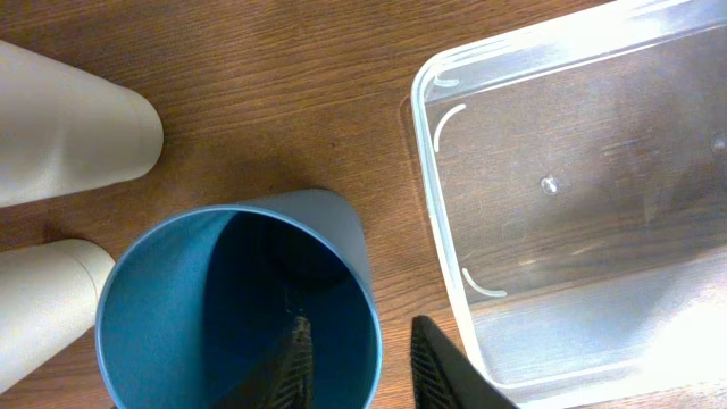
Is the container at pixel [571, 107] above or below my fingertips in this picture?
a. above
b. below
a.

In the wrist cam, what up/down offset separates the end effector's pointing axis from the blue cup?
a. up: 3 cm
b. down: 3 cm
b.

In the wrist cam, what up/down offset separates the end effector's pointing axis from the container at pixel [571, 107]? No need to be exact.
Up: 2 cm.

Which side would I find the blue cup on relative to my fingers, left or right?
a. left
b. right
a.

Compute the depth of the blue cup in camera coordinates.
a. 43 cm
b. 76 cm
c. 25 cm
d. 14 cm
d.

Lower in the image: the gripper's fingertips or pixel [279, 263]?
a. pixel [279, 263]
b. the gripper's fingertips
b.

